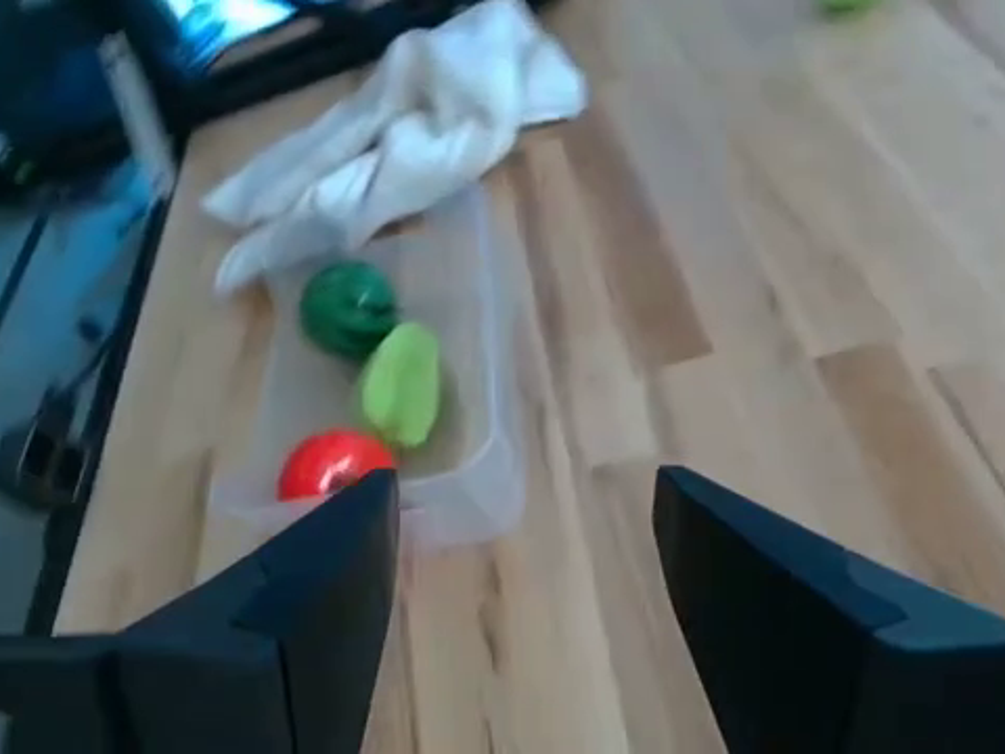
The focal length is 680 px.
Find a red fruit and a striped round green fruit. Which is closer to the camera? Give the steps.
Red fruit: at (336, 457), depth ≈ 33.2 cm
Striped round green fruit: at (348, 302), depth ≈ 39.5 cm
Depths: 33.2 < 39.5
Closer to the camera: red fruit
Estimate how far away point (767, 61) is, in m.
0.486
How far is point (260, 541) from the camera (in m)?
0.383
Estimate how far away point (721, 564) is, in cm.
8.2
